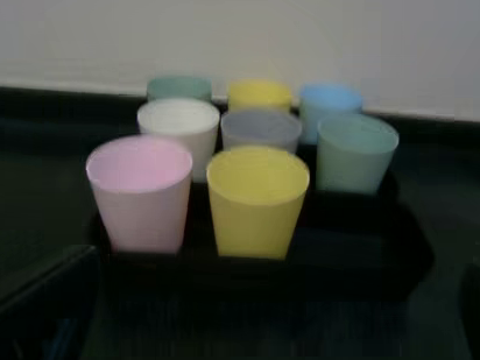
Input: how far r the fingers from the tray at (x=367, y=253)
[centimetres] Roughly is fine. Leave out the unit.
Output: 26
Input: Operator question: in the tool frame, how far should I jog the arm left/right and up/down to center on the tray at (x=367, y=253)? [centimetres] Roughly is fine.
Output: right: 8, down: 15
